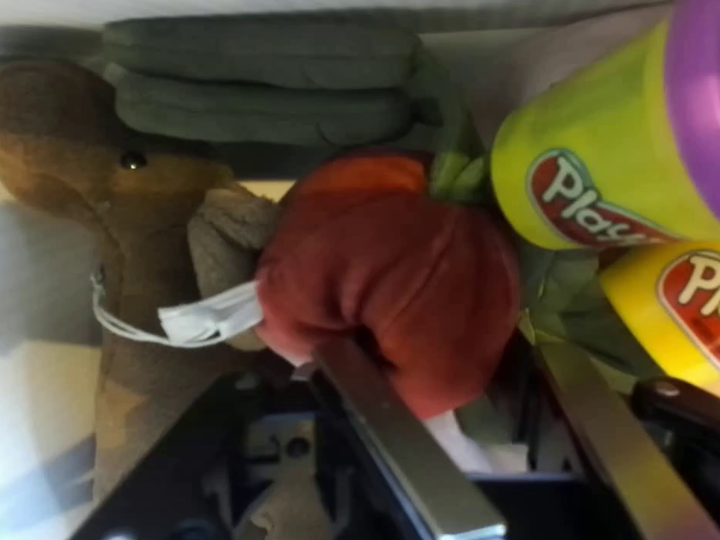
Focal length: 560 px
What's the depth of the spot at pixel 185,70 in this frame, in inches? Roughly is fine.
6
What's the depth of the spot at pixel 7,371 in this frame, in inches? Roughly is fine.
7
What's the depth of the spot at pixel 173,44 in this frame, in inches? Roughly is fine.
6
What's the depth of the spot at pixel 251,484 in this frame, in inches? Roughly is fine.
4
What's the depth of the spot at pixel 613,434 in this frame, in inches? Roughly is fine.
4
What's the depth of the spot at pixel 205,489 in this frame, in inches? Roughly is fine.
3
